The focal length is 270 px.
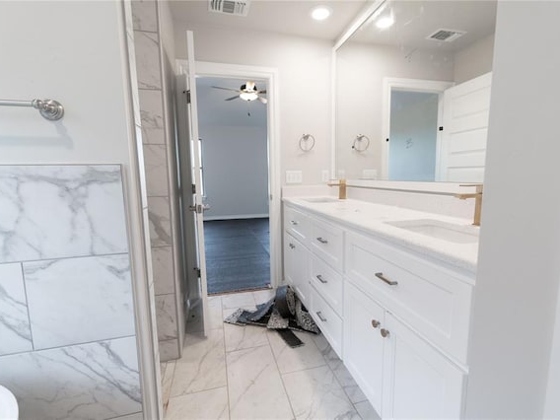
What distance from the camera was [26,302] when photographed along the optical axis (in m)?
0.76

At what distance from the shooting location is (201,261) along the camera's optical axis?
5.98 feet

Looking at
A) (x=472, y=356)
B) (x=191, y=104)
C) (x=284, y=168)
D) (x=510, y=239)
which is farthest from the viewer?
(x=284, y=168)

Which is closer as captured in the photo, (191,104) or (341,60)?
(191,104)

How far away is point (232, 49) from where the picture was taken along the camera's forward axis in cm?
233

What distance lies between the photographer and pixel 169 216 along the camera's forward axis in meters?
1.60

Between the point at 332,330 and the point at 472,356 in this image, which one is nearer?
the point at 472,356

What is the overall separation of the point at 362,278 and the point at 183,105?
1818 mm

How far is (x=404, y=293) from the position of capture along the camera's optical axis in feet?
2.96

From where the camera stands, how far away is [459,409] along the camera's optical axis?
2.30 feet

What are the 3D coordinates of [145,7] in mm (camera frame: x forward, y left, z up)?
(1449, 716, 1083)

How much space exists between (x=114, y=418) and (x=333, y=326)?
3.39ft

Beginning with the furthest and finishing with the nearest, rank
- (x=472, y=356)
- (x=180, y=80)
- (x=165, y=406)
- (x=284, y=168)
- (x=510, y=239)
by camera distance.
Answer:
(x=284, y=168), (x=180, y=80), (x=165, y=406), (x=472, y=356), (x=510, y=239)

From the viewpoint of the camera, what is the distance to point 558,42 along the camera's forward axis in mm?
351

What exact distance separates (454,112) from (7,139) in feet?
5.90

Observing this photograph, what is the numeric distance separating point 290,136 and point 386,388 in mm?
2067

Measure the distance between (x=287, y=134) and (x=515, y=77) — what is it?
218cm

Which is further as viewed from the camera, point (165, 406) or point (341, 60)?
point (341, 60)

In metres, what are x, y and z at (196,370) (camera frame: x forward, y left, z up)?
(1.58, 0.48, -0.94)

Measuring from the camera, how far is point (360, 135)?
2.34 m

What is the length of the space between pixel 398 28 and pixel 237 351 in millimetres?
2415

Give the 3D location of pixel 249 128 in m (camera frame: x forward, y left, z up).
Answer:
(6.80, 0.75, 2.06)

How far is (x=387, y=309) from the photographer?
992 millimetres
